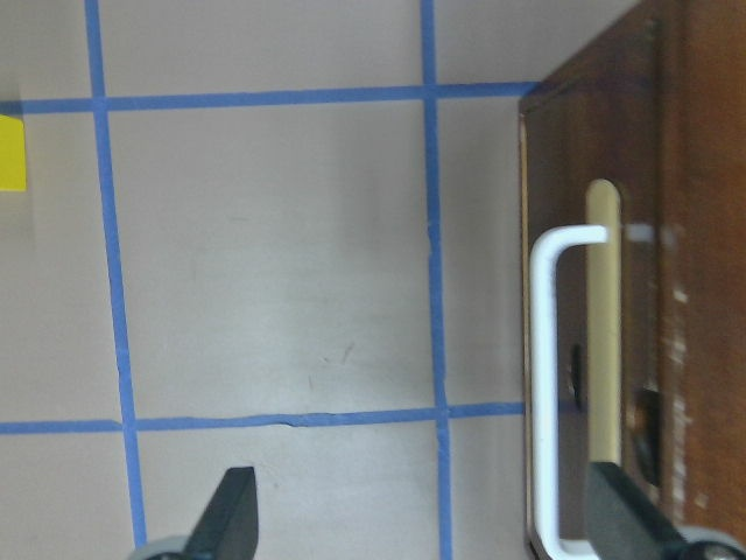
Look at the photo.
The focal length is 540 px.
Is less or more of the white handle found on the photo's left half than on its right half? less
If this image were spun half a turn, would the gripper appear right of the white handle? yes
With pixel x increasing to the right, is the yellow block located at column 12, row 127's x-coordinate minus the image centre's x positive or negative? negative
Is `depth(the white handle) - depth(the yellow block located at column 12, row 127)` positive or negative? negative
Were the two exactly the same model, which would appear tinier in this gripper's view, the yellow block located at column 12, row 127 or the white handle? the yellow block
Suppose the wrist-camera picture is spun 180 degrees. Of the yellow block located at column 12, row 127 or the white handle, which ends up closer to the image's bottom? the yellow block
